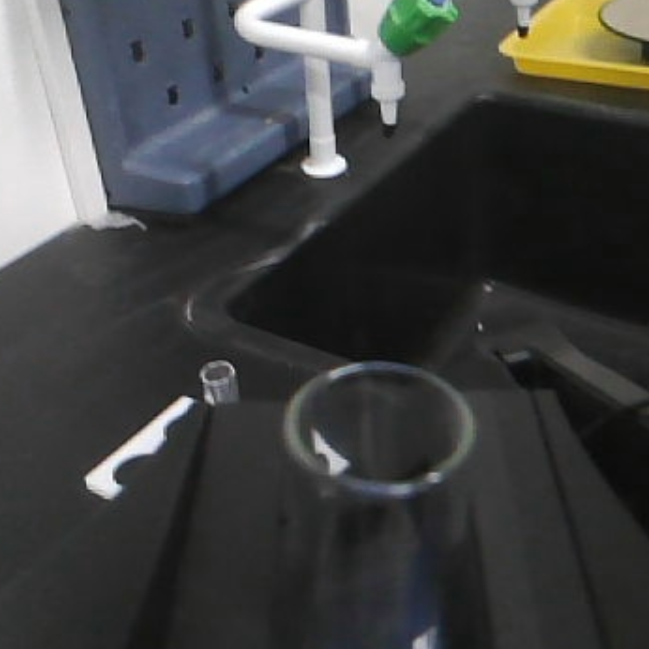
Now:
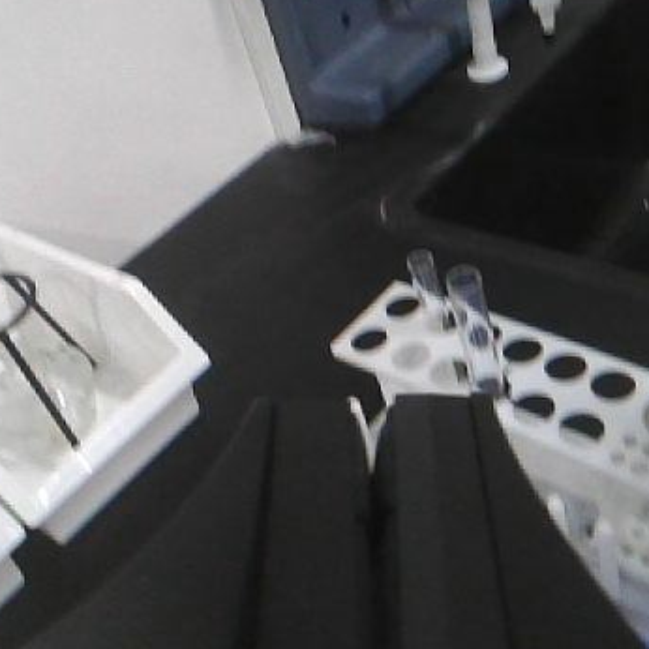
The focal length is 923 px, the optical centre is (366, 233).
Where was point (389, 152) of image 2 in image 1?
[205, 245]
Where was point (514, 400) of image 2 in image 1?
hidden
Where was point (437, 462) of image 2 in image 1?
on the gripper
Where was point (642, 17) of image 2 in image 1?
[486, 131]
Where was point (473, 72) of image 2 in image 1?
[308, 167]
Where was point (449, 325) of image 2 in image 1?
hidden
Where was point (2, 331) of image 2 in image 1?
out of view
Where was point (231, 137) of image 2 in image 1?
[19, 212]
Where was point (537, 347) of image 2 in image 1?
hidden
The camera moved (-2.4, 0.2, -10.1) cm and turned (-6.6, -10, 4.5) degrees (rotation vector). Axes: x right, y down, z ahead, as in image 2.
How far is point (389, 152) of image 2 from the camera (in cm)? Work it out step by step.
Match in image 1: (205, 245)
Lens distortion: small
Without the rotation = (205, 245) rotated by (6.6, 10, -4.5) degrees = (365, 145)
Disparity in x = 365 − 389 = -24 px
Pixels from centre = 365 − 366 = -1 px
Depth = (focal length × move right − pixels from centre × move ahead) / disparity = (923 × (-2.4) − (-1) × (-10.1)) / (-24) = (-2215.2 − 10.1) / (-24) = -2225.3 / (-24) = 92.7 cm
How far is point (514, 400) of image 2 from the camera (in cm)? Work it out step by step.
Match in image 1: hidden, so can't triangulate
Depth ≈ 50.7 cm
